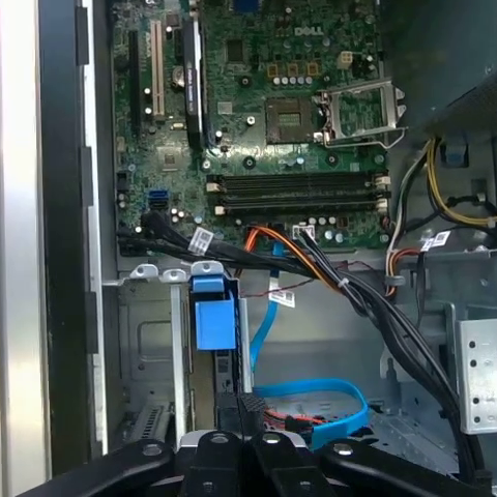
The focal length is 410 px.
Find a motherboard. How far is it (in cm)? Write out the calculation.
Location: (252, 106)
Edges: (115, 125), (386, 125)
Size in the image = 386 - 115 = 271 px
Actual size ≈ 24.1 cm
Distance = focal length * actual size / size in the image = 410 * 24.1 / 271 = 36.5 cm
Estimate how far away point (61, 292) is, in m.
0.205
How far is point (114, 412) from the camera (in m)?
0.309
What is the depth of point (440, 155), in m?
0.382
